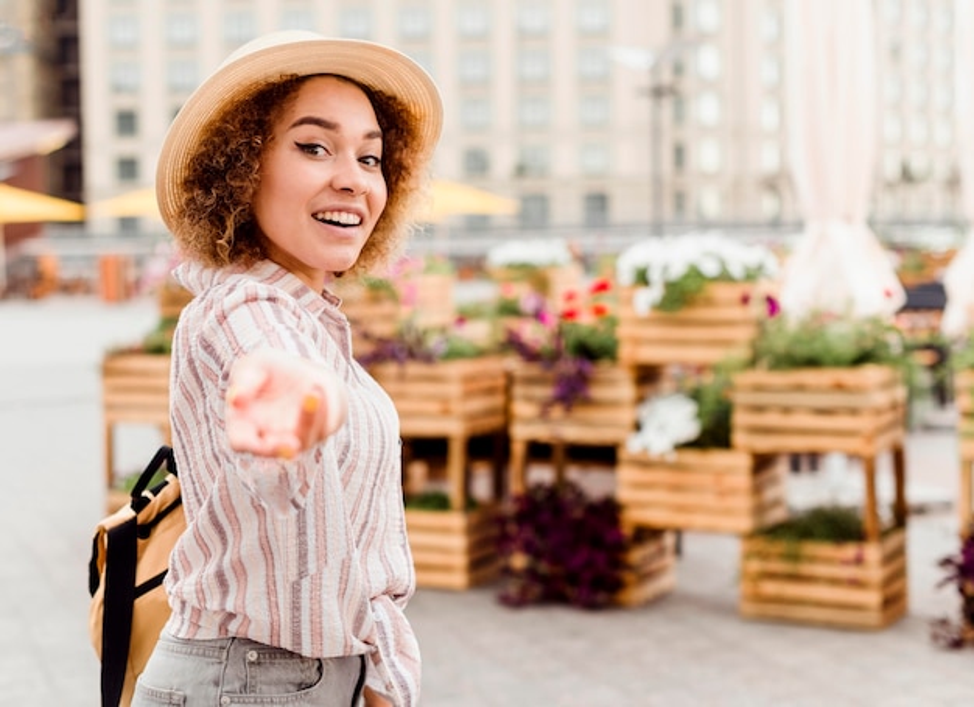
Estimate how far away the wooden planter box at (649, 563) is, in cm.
623.8
